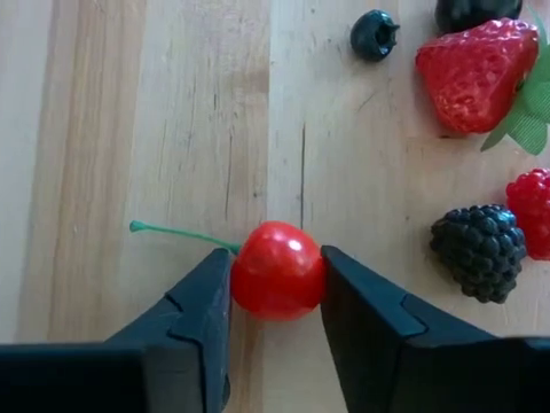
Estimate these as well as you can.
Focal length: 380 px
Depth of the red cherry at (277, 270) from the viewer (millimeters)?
approximately 95 mm
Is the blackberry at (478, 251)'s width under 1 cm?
no
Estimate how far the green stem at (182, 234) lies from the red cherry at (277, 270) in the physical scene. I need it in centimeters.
approximately 3.4 cm
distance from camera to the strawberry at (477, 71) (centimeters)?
approximately 10.3 cm
